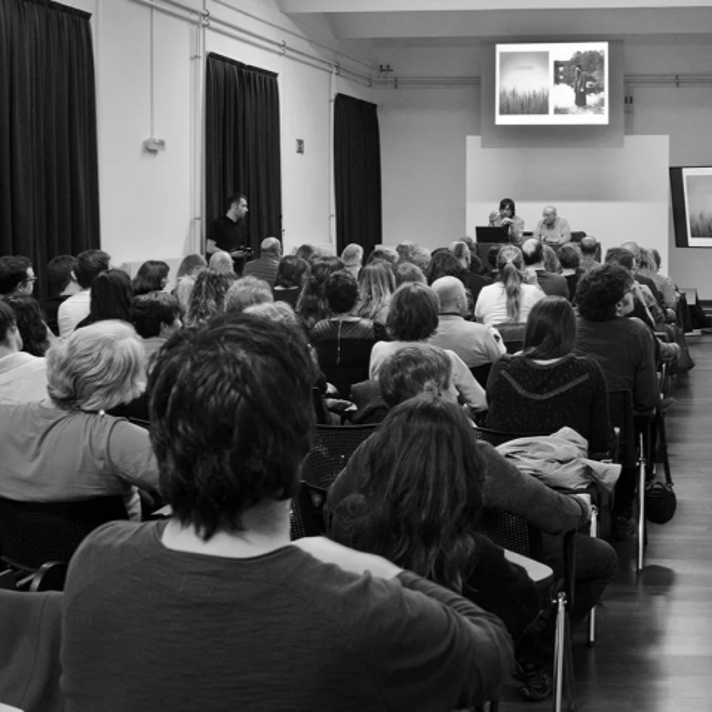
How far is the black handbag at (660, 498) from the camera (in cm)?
519.5
